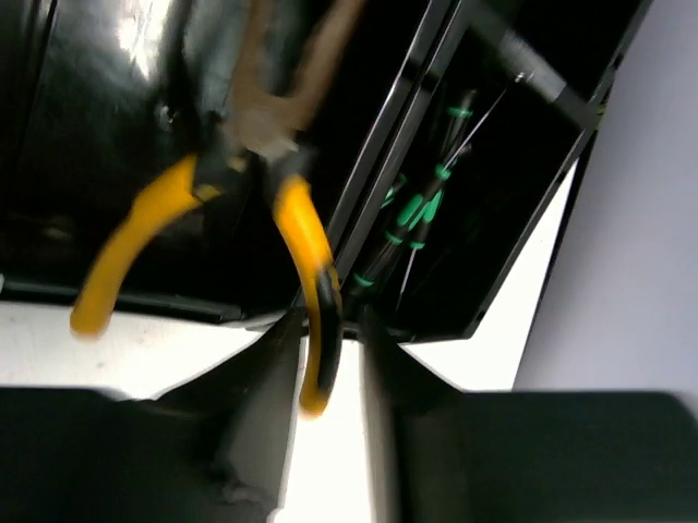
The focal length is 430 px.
### camera to the pliers located at x=255, y=136 distance pls
Approx. 12 centimetres.

### Compared with the jaws, is the pliers located at x=255, y=136 on the left or the right?
Left.

